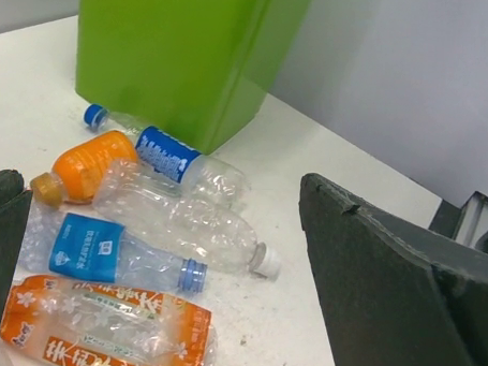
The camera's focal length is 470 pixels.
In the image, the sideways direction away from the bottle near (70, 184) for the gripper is right.
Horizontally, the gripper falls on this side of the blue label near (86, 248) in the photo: right
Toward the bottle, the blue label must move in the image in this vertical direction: up.
